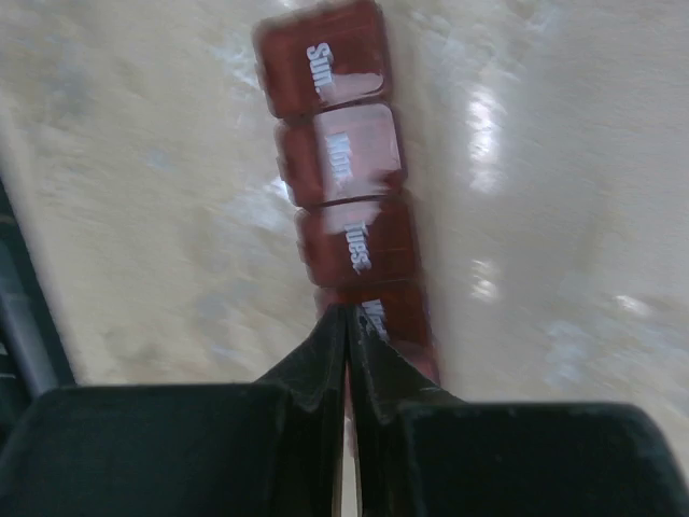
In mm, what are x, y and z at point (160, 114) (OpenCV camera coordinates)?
(-75, -59, 165)

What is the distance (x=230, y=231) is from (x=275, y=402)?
151 mm

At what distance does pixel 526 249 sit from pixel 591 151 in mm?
40

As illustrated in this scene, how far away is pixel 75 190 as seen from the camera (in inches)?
7.10

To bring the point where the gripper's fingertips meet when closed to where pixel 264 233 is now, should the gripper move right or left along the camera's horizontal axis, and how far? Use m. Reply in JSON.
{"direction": "left", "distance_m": 0.035}

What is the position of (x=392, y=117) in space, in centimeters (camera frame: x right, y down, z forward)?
(1.2, -4.5, 12.9)

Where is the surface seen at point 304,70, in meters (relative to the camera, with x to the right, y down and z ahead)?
(-0.015, -0.059, 0.128)

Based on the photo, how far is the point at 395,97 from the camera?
0.494 feet

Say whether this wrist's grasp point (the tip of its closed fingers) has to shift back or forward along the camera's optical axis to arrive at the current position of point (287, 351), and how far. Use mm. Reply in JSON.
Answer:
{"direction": "forward", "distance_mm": 40}

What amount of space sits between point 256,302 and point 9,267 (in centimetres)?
12.5

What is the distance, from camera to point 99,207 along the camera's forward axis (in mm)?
181

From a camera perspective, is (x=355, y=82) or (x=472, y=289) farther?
(x=472, y=289)

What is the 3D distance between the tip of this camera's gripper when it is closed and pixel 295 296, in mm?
39

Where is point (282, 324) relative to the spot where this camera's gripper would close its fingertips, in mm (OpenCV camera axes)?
(-29, 8, 36)

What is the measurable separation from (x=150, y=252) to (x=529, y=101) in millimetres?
163

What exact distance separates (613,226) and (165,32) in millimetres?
179

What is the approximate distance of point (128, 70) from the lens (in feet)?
0.53

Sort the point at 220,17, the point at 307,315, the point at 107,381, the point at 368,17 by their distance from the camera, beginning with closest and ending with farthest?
the point at 368,17, the point at 220,17, the point at 307,315, the point at 107,381

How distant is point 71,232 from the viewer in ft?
0.61

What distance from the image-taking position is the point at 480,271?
166 millimetres

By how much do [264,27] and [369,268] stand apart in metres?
0.09

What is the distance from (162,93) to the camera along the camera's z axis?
0.16 meters

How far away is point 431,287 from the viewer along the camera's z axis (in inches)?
6.71

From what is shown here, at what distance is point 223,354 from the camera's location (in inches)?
7.69

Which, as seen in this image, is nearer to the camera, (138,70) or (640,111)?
(640,111)

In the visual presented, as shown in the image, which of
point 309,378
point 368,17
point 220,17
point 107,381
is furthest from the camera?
point 107,381

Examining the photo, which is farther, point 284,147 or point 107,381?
point 107,381
